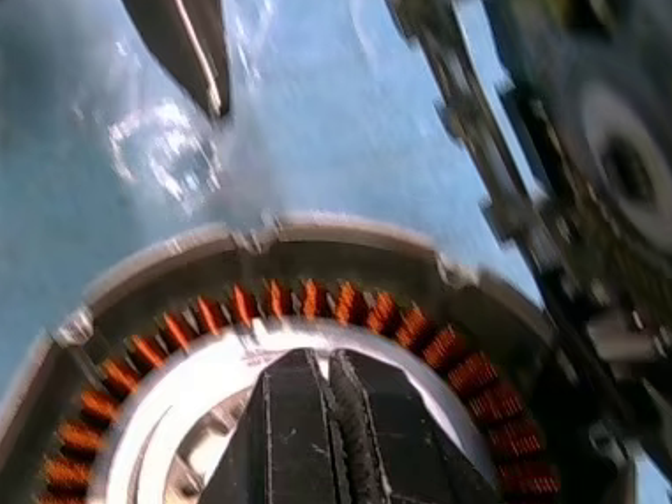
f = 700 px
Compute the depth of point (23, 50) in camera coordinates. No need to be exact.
Roughly 21 cm.
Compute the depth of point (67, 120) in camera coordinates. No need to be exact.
Roughly 19 cm.
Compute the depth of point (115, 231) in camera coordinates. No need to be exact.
Roughly 16 cm.
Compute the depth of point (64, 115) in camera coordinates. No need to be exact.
Roughly 19 cm.
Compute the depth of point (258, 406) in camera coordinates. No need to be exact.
Roughly 8 cm.
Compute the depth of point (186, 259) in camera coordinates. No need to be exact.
Roughly 12 cm.
